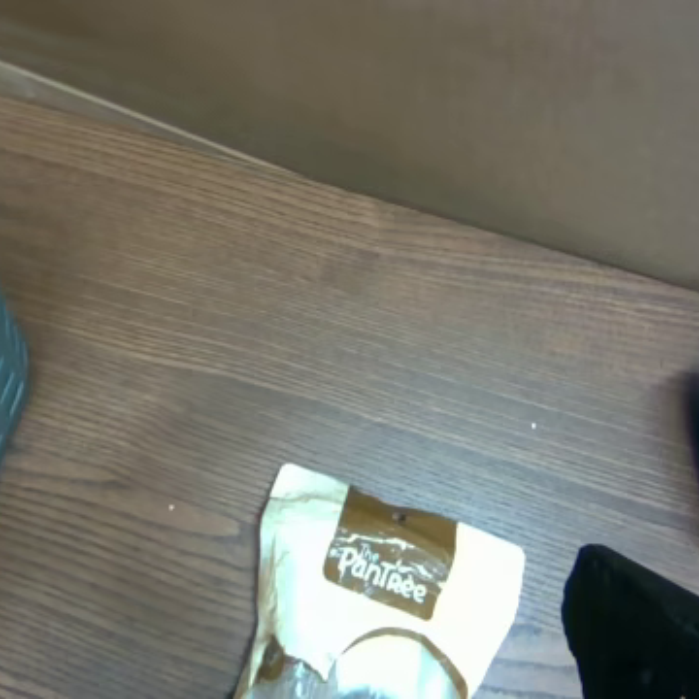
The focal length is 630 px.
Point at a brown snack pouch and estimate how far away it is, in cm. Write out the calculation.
Location: (391, 583)
Edge pixels: (259, 579), (512, 616)
Apparent span = √((512 - 259)² + (616 - 579)²) = 256 px
Actual span ≈ 14.8 cm
Distance from the camera = focal length × actual span / apparent span = 630 × 14.8 / 256 = 36.4 cm
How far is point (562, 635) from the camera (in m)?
0.368
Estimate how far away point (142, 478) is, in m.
0.397
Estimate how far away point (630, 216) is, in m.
0.415
